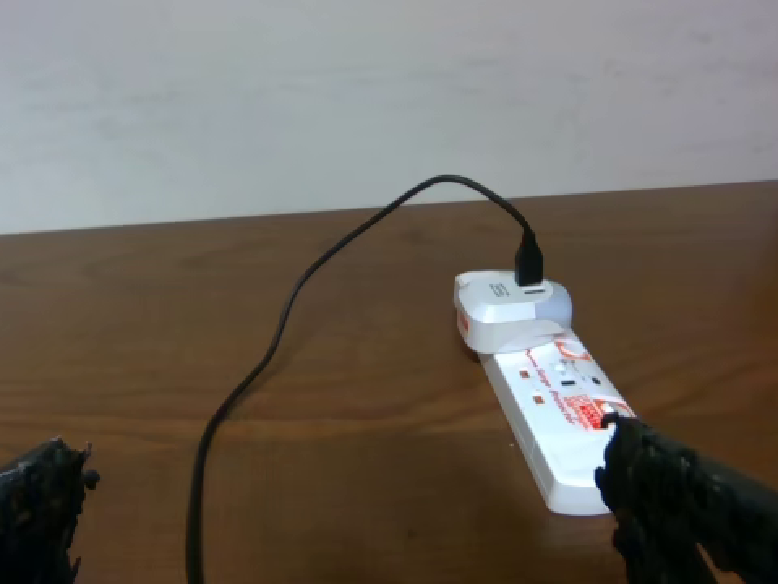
From the fingertips, the distance to the white adapter comes to 26.3cm.
To line the gripper up with the strip, it needs to move 12.6cm to the right.
